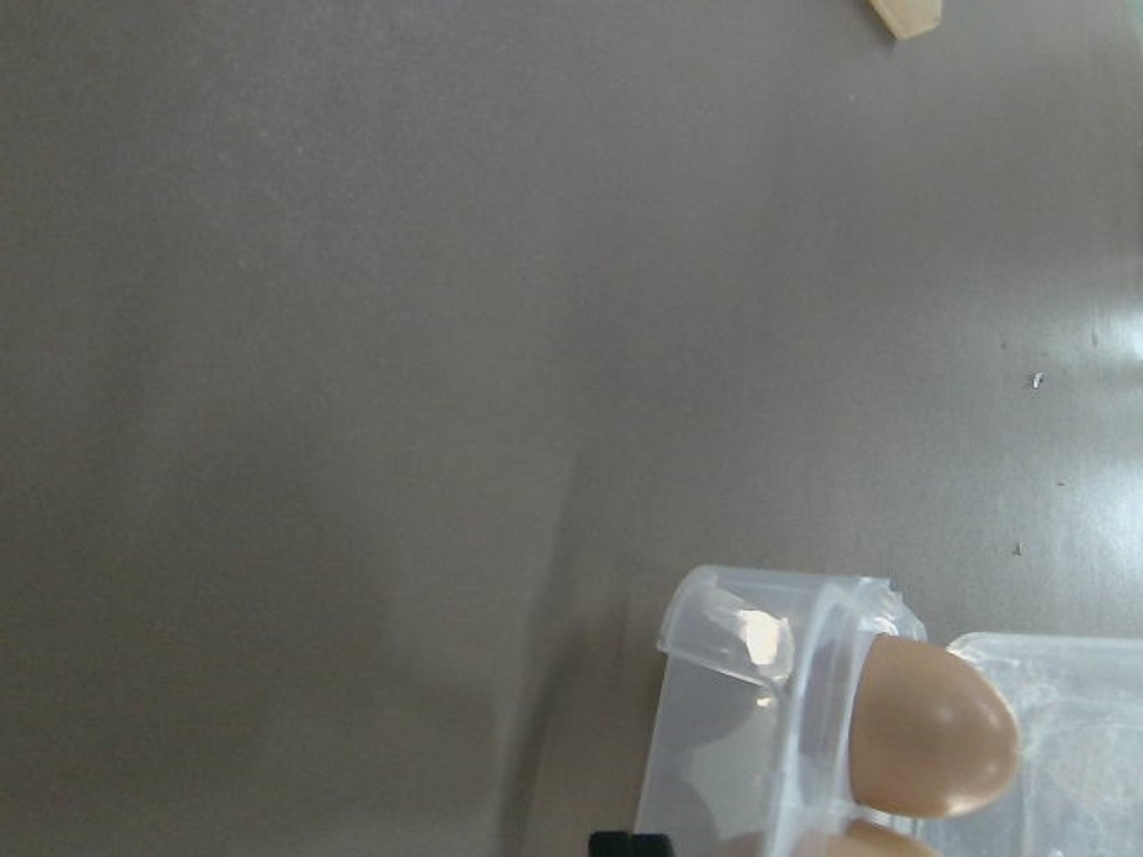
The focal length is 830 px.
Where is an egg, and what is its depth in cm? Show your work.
Location: (934, 736)
Opposite edges: (924, 816), (947, 653)
Apparent size = √((947 − 924)² + (816 − 653)²) = 165 px
True size ≈ 3.6 cm
Depth = focal length × true size / apparent size = 830 × 3.6 / 165 = 18.1 cm
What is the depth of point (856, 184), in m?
0.291
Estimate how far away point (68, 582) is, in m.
0.119
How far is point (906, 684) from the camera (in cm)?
18.5
